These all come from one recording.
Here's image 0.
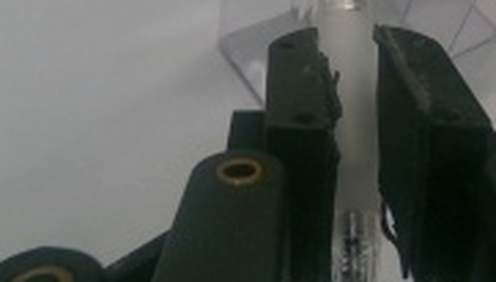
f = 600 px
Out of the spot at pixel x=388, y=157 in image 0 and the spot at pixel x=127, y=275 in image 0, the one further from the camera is the spot at pixel x=388, y=157 in image 0.
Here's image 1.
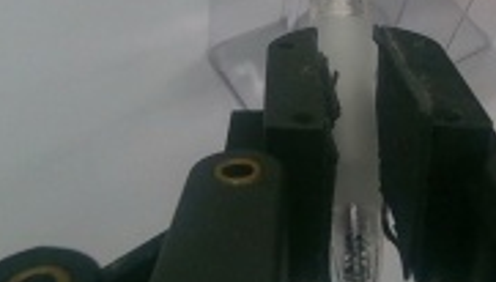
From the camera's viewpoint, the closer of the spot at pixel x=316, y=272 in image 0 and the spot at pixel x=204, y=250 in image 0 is the spot at pixel x=204, y=250 in image 0.
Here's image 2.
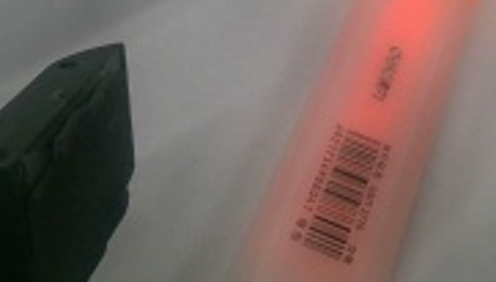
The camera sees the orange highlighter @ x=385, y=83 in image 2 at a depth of 11.2 cm.
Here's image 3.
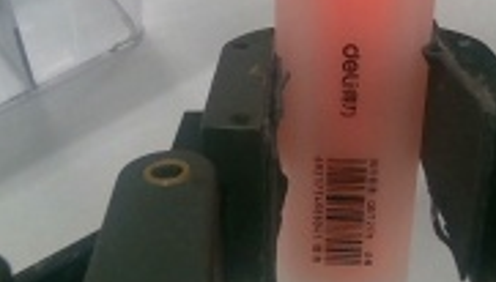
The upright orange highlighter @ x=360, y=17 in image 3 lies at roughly 8.1 cm from the camera.
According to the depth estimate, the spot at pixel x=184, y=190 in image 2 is 11.8 cm from the camera.
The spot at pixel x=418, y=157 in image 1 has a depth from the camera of 7.9 cm.
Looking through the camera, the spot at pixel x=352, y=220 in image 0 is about 9.1 cm away.
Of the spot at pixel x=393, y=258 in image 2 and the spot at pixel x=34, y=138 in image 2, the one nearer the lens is the spot at pixel x=34, y=138 in image 2.
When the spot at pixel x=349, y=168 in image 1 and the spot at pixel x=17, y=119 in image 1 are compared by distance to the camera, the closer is the spot at pixel x=349, y=168 in image 1.
